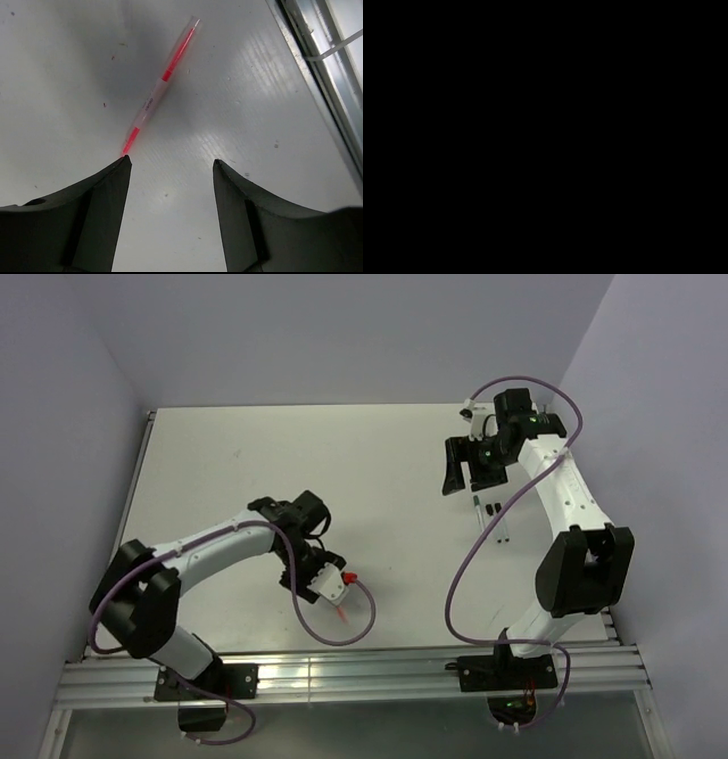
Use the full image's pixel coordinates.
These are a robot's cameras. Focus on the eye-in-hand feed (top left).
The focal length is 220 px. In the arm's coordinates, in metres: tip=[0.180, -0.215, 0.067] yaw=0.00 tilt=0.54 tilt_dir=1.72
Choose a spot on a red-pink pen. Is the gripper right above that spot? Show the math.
Red-pink pen: at (162, 87)
Spot straight below the gripper: (180, 134)
Error right in the image ≈ -0.016 m
Error up in the image ≈ 0.042 m
Image right, in the arm's axes = (cos(yaw), sin(yaw)) = (cos(0.00), sin(0.00)) = (1.000, 0.000)
Image up, in the arm's axes = (-sin(yaw), cos(yaw)) = (0.000, 1.000)
Move = error right × image right + error up × image up = -0.016 × (1.000, 0.000) + 0.042 × (0.000, 1.000) = (-0.016, 0.042) m
Target = tip + move = (0.180, -0.215) + (-0.016, 0.042) = (0.164, -0.173) m
Length of the move = √((-0.016)² + 0.042²) = 0.045 m
Lined up (within 0.02 m)? 0.045 ≥ 0.02, so no
